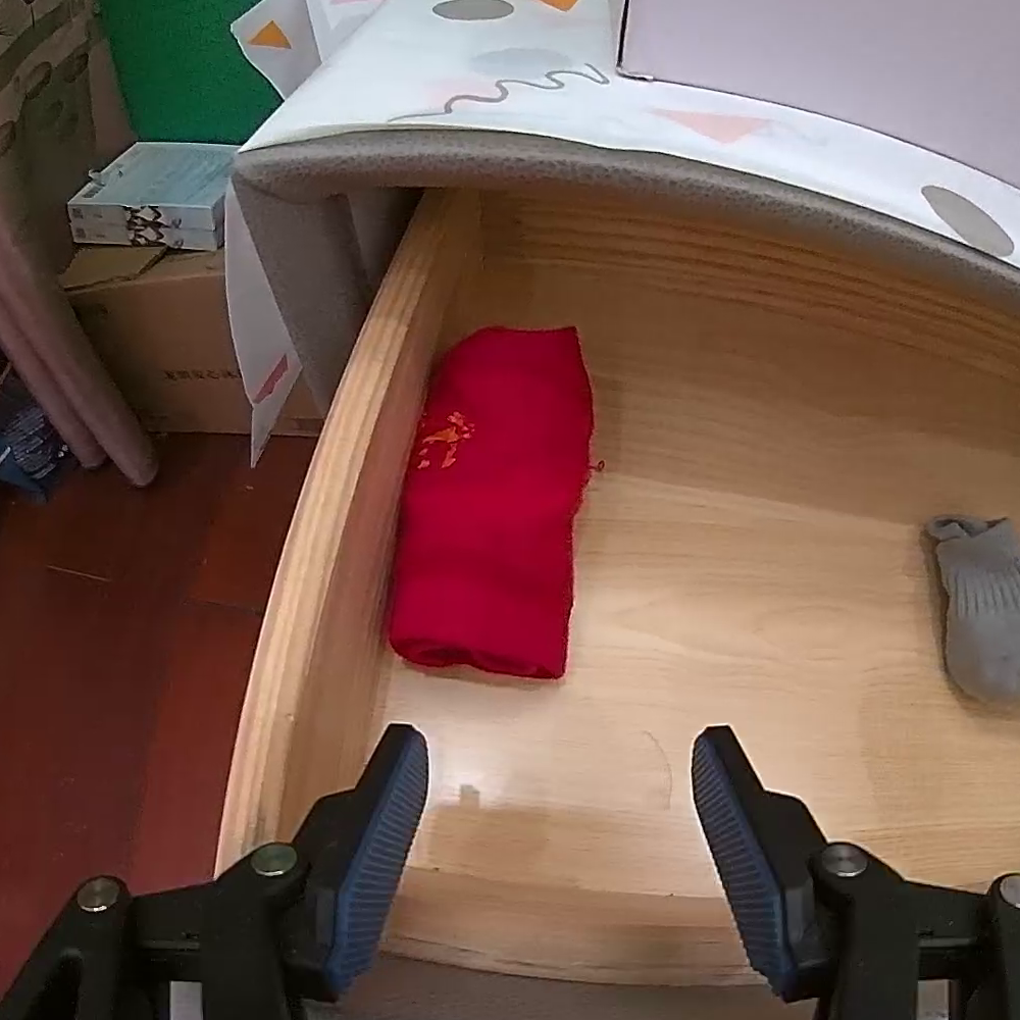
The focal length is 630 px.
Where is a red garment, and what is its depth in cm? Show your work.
Pixel: (496, 479)
Edge pixels: (404, 486), (577, 505)
Span in pixels = sqrt((577 - 404)^2 + (505 - 486)^2) = 174 px
Real span: about 5.9 cm
Distance from the camera = focal length * real span / span in pixels = 630 * 5.9 / 174 = 21.4 cm
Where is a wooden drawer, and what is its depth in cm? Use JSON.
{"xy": [791, 401], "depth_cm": 27.5}
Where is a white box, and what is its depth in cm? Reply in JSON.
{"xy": [161, 194], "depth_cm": 40.7}
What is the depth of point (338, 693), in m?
0.168
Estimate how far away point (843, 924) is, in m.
0.065
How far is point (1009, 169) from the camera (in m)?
0.145
